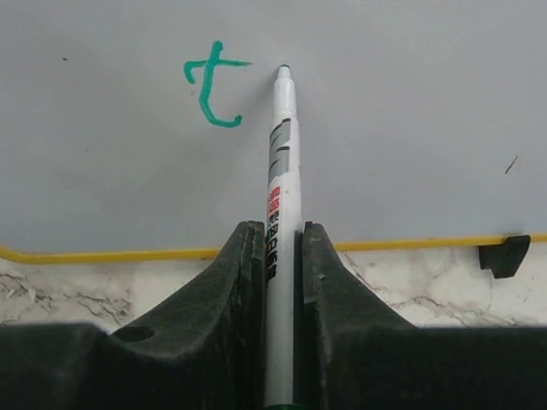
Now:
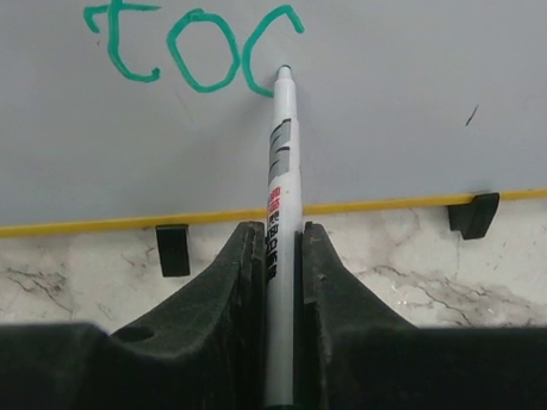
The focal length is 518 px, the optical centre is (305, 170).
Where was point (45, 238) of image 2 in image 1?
[112, 266]
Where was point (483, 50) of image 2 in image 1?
[528, 103]
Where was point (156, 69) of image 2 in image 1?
[241, 115]
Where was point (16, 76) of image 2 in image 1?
[117, 119]
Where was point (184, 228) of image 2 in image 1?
hidden
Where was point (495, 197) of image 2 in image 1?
[526, 239]
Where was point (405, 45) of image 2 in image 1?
[461, 98]
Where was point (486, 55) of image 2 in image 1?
[531, 107]
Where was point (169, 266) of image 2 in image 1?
hidden
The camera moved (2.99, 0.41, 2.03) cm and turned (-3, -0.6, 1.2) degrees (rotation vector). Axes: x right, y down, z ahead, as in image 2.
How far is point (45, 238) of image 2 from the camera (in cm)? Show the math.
Same point in image 1: (112, 266)
Lens distortion: small
With the camera's turn undone = (112, 266) rotated by (3, 0.6, -1.2) degrees = (121, 242)
Shift in x = 121 - 45 = 76 px
Pixels from centre = 121 - 305 = -184 px
Depth = (focal length * move right - pixels from centre * move ahead) / shift = (518 * 2.99 - (-184) * 2.03) / 76 = (1548.82 - (-373.52)) / 76 = 1922.34 / 76 = 25.3 cm
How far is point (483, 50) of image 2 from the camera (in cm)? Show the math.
Same point in image 1: (528, 103)
Lens distortion: small
With the camera's turn undone = (528, 103) rotated by (3, 0.6, -1.2) degrees = (535, 70)
Shift in x = 535 - 483 = 52 px
Pixels from centre = 535 - 305 = 230 px
Depth = (focal length * move right - pixels from centre * move ahead) / shift = (518 * 2.99 - 230 * 2.03) / 52 = (1548.82 - 466.9) / 52 = 1081.92 / 52 = 20.8 cm
